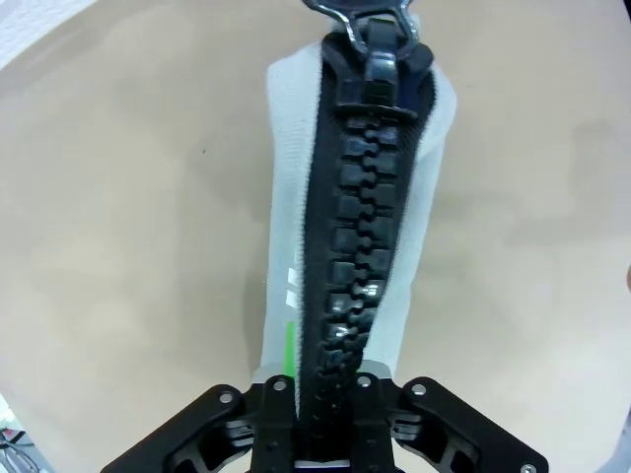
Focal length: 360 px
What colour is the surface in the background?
The surface is a light beige.
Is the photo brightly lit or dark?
Brightly lit
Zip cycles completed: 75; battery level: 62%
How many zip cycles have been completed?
75 zip cycles have been completed.
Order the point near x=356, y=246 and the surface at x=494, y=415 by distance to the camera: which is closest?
The point near x=356, y=246.
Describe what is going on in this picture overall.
A pair of black gripper jaws reaches in from the bottom of the view, over a pale surface. Between and beyond the jaws is a large, chunky zipper with its slider at the top, set on a whitish backing.
